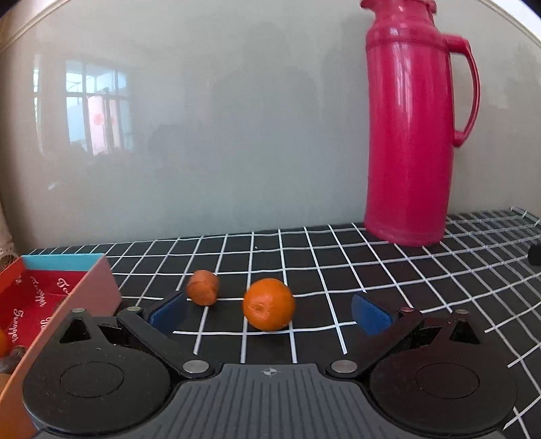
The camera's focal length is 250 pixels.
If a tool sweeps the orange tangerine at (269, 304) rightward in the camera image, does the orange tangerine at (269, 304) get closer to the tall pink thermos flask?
Yes
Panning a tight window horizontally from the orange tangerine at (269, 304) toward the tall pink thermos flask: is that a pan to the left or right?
Right
